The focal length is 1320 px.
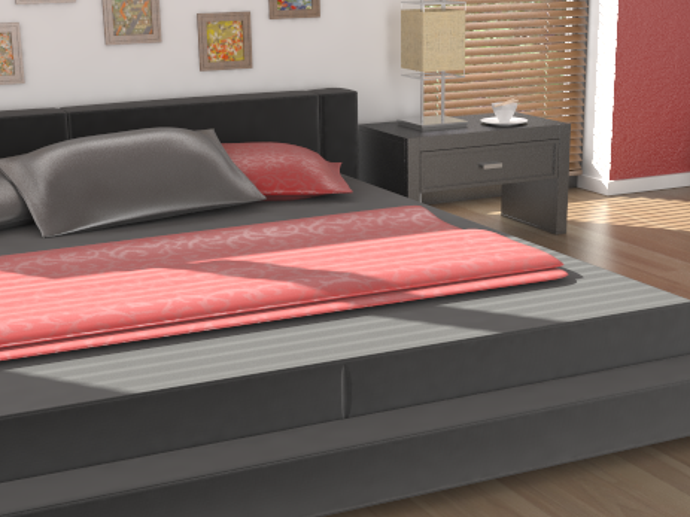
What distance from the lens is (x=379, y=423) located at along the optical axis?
8.74 ft

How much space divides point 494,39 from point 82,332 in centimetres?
331

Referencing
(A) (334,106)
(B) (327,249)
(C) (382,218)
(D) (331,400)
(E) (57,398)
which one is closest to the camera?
(E) (57,398)

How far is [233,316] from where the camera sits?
2.92 metres

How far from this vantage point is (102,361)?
270cm

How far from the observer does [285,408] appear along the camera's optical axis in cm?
264

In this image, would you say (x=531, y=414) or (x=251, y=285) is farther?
(x=251, y=285)

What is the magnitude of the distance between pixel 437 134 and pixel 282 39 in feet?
2.22

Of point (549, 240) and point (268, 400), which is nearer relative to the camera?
point (268, 400)

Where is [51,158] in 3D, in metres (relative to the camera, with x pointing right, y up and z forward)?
(-0.87, 0.29, 3.98)

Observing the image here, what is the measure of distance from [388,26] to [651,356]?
242 centimetres

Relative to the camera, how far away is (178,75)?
15.8 feet

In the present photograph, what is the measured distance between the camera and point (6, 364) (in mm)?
2690

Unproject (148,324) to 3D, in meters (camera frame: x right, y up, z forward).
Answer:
(-0.42, -0.14, 2.84)

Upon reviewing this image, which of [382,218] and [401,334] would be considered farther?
[382,218]

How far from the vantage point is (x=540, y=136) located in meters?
5.00

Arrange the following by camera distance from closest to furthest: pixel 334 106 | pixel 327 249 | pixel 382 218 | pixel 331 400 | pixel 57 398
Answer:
pixel 57 398 → pixel 331 400 → pixel 327 249 → pixel 382 218 → pixel 334 106

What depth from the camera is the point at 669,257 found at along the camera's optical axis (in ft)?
15.6

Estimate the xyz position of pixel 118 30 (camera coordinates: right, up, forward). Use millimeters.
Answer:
(-783, 783, 4676)

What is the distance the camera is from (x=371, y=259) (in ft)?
10.8

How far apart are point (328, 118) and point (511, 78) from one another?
1.17m

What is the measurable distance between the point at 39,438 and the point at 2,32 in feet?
7.89

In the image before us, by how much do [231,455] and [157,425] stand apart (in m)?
0.15
